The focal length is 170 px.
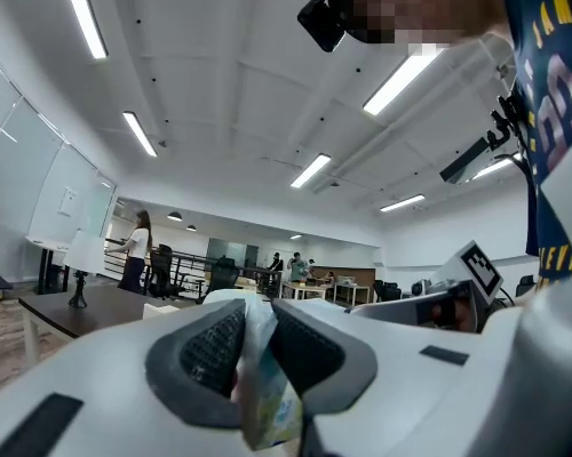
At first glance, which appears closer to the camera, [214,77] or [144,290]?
[214,77]

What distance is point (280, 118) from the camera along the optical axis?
285.7 cm

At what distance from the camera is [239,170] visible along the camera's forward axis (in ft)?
14.99

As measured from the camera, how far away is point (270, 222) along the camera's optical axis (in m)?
4.64

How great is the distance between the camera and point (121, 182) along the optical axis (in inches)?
124.77

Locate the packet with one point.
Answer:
(268, 409)

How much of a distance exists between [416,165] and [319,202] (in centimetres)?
285.8

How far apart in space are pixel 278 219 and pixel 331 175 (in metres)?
1.80

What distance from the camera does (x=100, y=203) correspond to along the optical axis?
254.4 centimetres

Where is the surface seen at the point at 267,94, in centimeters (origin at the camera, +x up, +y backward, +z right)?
(219.3, -235.8, -24.3)

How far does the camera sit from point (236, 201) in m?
4.41

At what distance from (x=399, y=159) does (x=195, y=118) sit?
4404 mm

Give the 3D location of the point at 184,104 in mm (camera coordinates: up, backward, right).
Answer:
(2354, -2441, -1838)

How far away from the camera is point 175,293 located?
2.36 meters

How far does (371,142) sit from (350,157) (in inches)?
25.23

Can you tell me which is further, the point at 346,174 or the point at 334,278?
the point at 334,278

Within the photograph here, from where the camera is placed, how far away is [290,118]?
2.85m

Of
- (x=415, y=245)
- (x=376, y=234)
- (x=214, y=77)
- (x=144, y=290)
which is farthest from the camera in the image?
(x=376, y=234)
